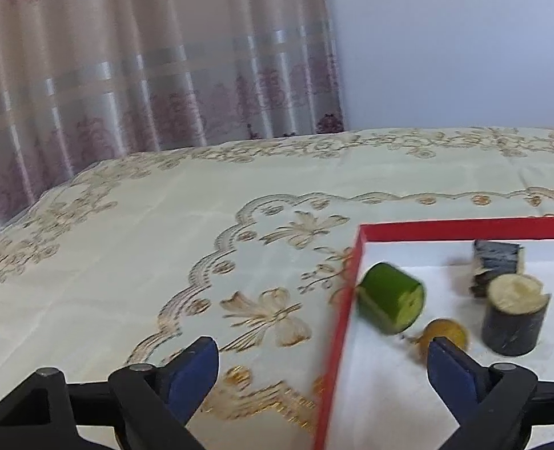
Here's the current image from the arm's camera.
<question>Work out whether the spot at pixel (441,20) or the spot at pixel (156,252) is the more distant one.</question>
<answer>The spot at pixel (441,20)</answer>
<question>Is the distance from the camera to the spot at pixel (142,390) smaller than the distance from the camera to the spot at pixel (60,432)? Answer yes or no.</question>
<answer>No</answer>
<question>Could you estimate how far the spot at pixel (312,7) is from the camera?</question>
<answer>122.1 cm</answer>
<question>In this picture, how far from the camera is the spot at pixel (115,11)?</question>
<answer>83.0 cm</answer>
<question>I want to know how far the spot at pixel (507,132) is from the camera.</question>
<answer>55.0 cm</answer>
